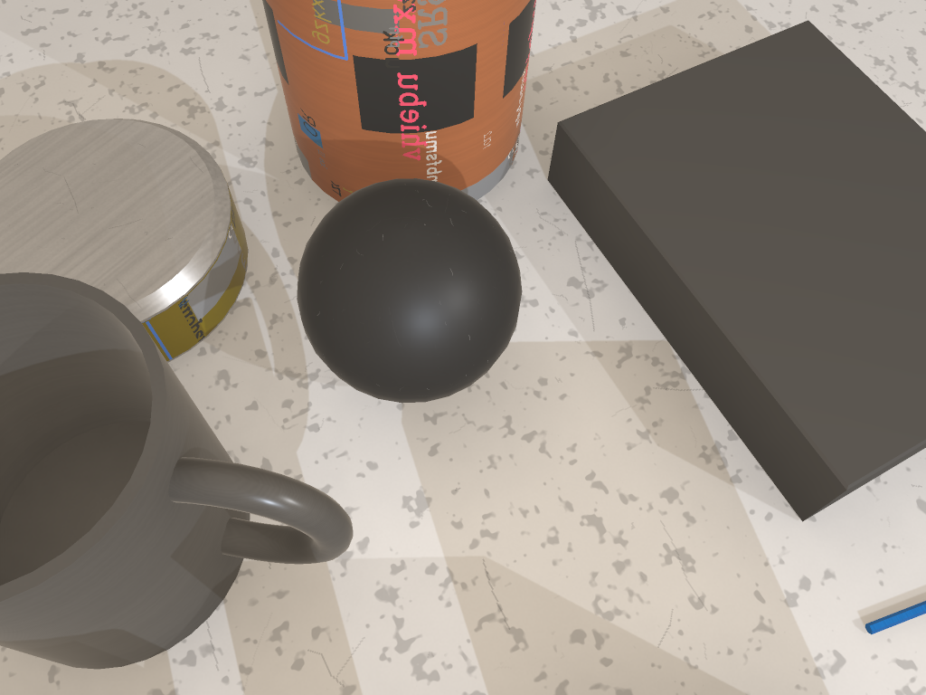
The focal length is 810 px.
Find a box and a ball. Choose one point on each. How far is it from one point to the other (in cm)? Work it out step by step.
Box: at (772, 249), depth ≈ 25.5 cm
Ball: at (409, 290), depth ≈ 21.0 cm
Gap in the image plane ≈ 11.3 cm
Depth gap = 25.5 - 21.0 = 4.5 cm
Distance = √(gap in the image plane² + depth gap²) = √(11.3² + 4.5²) = 12.2 cm
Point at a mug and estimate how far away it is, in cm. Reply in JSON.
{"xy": [85, 464], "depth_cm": 24.6}
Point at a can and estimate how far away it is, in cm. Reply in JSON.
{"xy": [127, 223], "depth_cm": 25.1}
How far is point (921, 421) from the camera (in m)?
0.229
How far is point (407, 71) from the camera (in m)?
0.229
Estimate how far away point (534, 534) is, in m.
0.243
